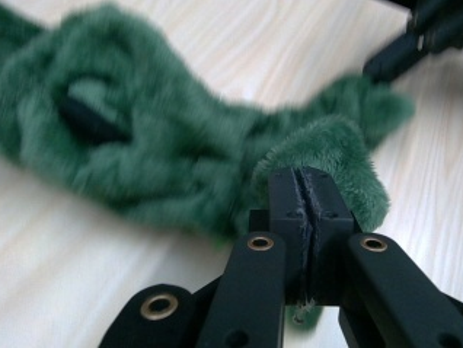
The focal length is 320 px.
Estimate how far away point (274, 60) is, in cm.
27.6
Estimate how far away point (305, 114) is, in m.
0.223
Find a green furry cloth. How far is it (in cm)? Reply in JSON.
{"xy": [178, 174], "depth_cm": 18.0}
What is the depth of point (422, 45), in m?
0.218
